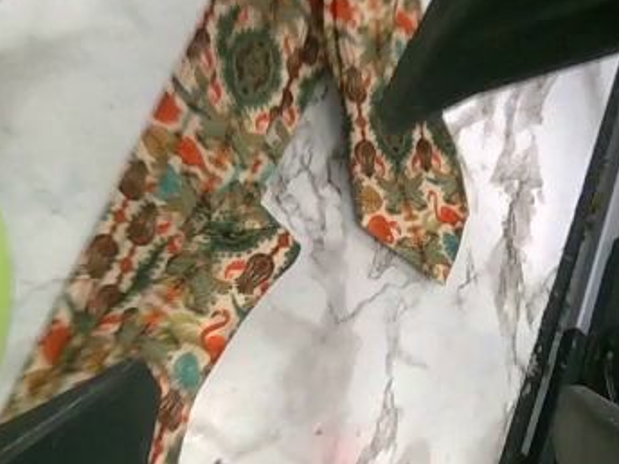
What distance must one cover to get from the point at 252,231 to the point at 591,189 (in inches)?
11.05

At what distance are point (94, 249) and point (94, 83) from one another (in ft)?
0.232

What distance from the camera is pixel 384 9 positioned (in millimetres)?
370

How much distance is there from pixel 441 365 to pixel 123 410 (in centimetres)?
25.3

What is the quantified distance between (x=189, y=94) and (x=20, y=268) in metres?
0.104

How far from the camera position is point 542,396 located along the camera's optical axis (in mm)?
389

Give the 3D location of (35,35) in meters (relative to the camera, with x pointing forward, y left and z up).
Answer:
(0.294, 0.106, 0.076)

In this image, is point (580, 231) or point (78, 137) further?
point (580, 231)

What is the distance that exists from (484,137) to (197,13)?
0.182 meters

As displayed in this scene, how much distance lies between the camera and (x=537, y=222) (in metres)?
0.426

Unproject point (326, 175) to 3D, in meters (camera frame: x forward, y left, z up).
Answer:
(0.351, -0.009, 0.027)

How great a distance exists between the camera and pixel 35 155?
0.917ft

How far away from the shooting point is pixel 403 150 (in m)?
0.363

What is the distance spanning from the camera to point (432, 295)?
0.365m

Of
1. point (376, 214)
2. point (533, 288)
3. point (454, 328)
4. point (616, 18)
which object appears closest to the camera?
point (616, 18)

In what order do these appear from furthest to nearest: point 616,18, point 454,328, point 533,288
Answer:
point 533,288, point 454,328, point 616,18

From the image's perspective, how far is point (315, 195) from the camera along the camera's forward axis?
343 mm

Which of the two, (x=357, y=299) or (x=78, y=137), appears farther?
(x=357, y=299)

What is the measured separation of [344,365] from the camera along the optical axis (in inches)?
12.76

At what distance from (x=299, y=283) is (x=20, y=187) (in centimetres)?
12.0

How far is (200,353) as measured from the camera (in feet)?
0.894

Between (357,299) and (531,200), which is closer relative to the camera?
(357,299)

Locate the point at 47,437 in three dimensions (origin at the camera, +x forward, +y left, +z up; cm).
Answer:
(10.4, 3.8, -3.0)
